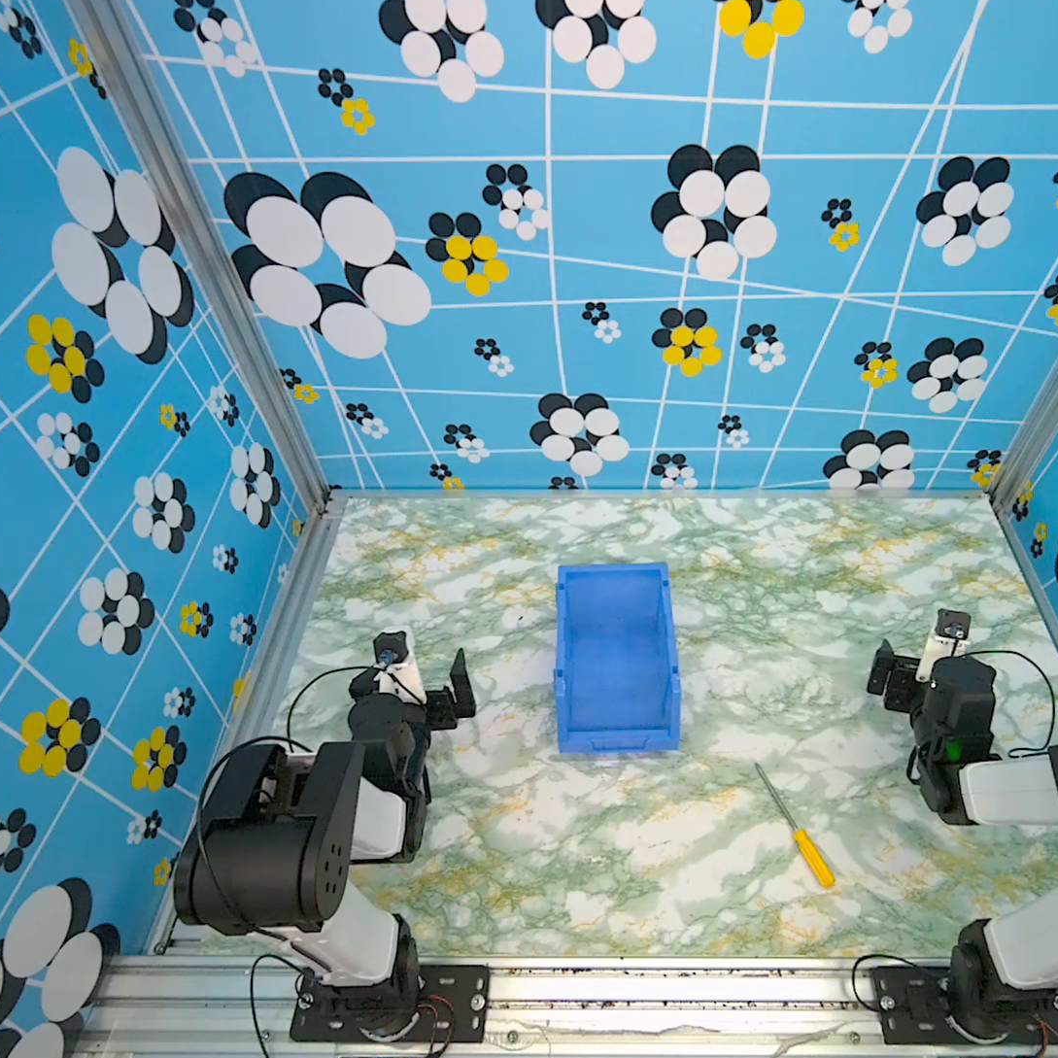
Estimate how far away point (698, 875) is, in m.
0.839
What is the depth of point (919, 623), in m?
1.056
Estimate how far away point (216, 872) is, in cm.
45.1
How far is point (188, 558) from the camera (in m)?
0.925
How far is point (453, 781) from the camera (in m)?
0.912
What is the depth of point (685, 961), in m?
0.790
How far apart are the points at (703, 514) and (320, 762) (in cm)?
80.4
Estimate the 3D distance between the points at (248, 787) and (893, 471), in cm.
108.4
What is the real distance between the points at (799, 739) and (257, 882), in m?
0.679
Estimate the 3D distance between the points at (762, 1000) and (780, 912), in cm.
8.9
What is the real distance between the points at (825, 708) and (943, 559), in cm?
35.2
